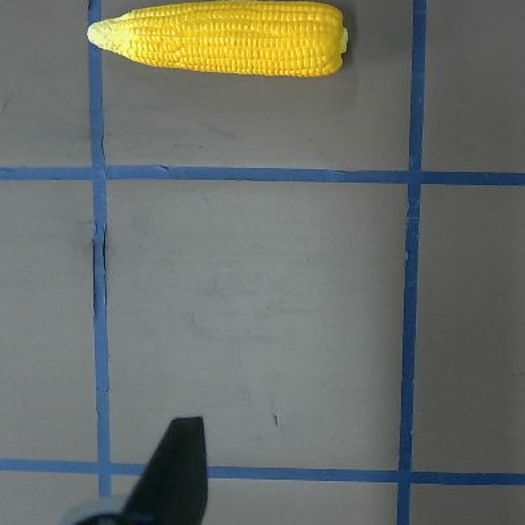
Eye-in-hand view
[INFO] true width of the corn: 5 centimeters.
[INFO] the corn depth value: 42 centimeters.
